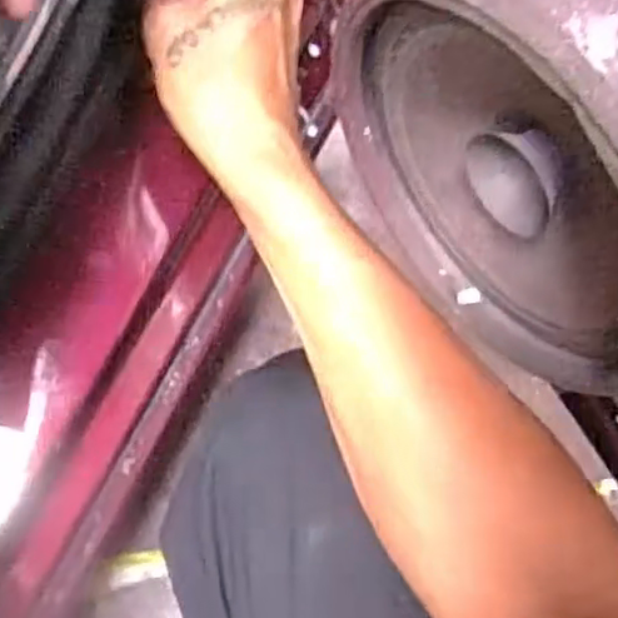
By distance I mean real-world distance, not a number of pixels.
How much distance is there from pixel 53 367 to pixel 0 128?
0.409 ft

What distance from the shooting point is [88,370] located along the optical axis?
45.2 centimetres

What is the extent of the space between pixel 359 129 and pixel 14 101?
18.3cm

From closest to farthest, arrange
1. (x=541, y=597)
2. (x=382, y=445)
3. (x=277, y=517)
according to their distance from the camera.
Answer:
(x=541, y=597) < (x=382, y=445) < (x=277, y=517)

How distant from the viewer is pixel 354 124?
349 millimetres

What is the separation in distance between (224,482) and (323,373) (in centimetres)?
11.1

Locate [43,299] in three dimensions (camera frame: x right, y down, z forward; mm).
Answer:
(-140, -5, 439)

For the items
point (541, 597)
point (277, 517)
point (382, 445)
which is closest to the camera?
point (541, 597)

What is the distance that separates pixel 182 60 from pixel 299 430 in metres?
0.19

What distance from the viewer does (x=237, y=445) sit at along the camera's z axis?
0.44m

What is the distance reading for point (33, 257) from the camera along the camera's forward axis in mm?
435

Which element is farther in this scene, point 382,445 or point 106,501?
point 106,501

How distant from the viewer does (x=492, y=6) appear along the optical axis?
0.23 metres

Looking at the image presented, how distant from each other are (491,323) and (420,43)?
0.13 m

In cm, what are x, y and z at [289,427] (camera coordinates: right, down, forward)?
(-1.0, 6.1, 42.9)

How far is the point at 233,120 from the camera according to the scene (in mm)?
371

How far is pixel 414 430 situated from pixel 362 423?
0.92 inches

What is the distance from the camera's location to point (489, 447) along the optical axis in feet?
1.13

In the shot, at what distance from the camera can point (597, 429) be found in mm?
414

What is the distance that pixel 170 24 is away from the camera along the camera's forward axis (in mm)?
369

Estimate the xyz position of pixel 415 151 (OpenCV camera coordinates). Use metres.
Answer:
(0.043, -0.063, 0.339)

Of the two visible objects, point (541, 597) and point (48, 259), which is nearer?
point (541, 597)

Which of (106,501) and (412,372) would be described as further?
(106,501)
